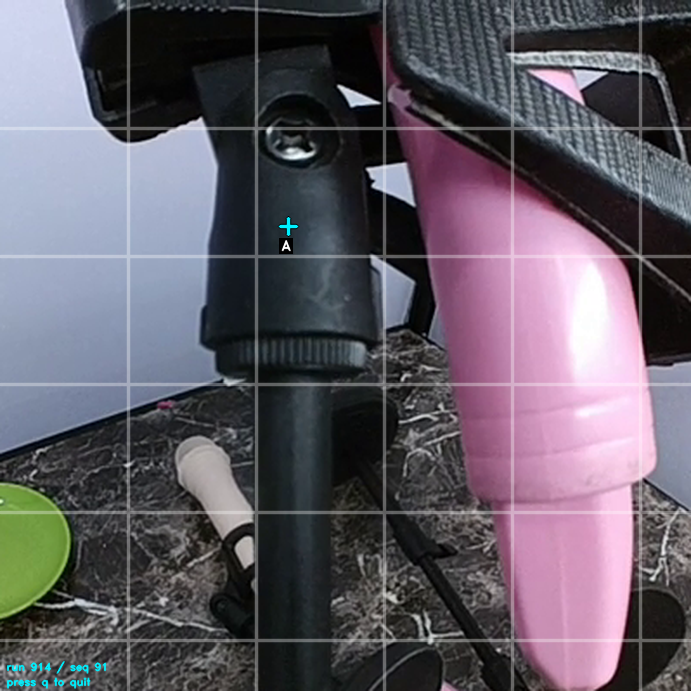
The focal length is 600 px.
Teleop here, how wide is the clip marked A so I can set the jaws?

Approx. 2.1 centimeters

